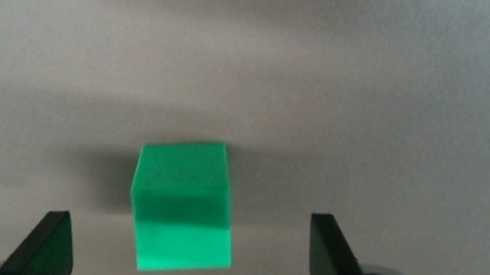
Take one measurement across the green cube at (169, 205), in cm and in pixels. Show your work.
Physical span ~ 3.1 cm
Edge pixels: (131, 207), (231, 204)
Apparent span = sqrt((231 - 131)**2 + (207 - 204)**2) = 100 px
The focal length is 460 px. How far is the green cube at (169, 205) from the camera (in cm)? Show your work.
Distance = focal length * physical span / apparent span = 460 * 3.1 / 100 = 14.3 cm
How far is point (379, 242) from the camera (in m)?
0.177
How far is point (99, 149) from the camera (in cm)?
16.2
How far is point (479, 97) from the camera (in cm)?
16.0
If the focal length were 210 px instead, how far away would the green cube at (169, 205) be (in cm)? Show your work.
Distance = focal length * physical span / apparent span = 210 * 3.1 / 100 = 6.5 cm
